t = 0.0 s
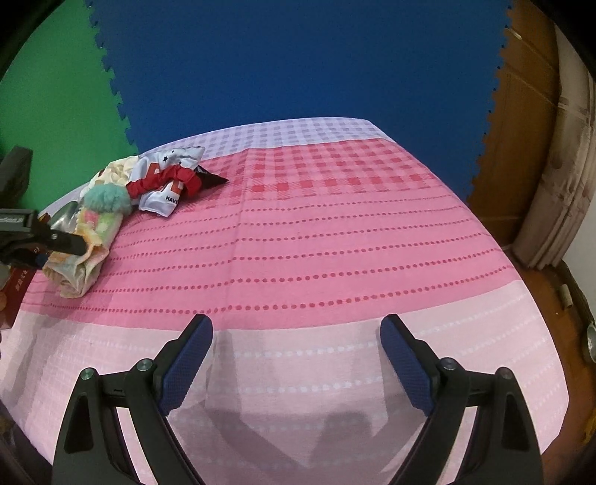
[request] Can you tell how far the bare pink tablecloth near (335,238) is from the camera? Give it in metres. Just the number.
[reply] 0.172
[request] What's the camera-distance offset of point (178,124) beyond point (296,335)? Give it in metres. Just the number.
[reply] 0.296
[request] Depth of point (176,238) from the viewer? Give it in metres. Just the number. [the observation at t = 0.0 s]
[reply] 0.196
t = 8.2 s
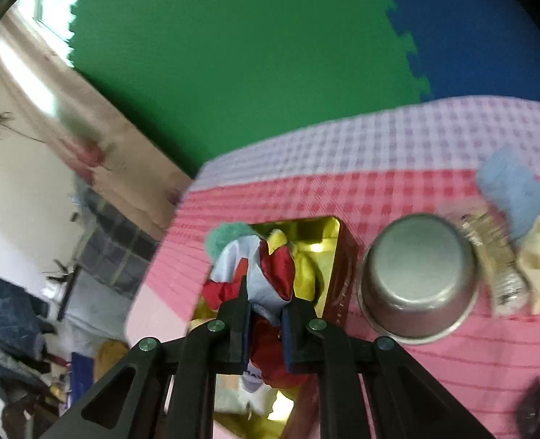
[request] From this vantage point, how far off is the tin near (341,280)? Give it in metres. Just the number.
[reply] 0.182
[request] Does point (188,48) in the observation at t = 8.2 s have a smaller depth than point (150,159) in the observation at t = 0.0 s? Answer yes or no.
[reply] no
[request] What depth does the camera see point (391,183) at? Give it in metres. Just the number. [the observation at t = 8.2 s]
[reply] 0.240
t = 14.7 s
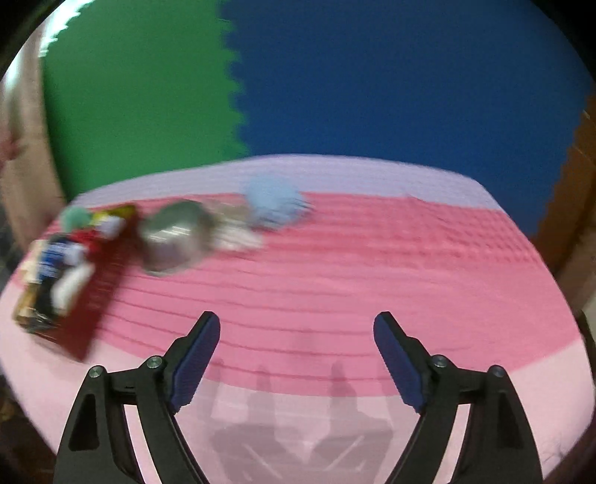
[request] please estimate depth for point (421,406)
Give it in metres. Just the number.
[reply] 0.054
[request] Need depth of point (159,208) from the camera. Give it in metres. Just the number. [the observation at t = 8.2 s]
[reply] 0.707
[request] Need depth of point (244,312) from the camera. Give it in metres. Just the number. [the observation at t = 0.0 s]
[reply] 0.135
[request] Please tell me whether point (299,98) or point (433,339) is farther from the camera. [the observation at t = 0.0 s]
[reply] point (299,98)
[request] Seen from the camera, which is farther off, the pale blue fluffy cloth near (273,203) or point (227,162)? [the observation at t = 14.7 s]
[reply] point (227,162)
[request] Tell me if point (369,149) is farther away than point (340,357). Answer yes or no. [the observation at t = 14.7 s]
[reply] yes
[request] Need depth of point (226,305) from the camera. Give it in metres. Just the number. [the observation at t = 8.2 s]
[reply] 0.091
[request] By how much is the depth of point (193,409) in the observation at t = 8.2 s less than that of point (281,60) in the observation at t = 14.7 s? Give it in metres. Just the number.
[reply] 0.298
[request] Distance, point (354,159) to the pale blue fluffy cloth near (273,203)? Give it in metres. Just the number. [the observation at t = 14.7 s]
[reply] 0.266
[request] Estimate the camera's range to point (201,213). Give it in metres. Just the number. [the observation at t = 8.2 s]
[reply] 0.519
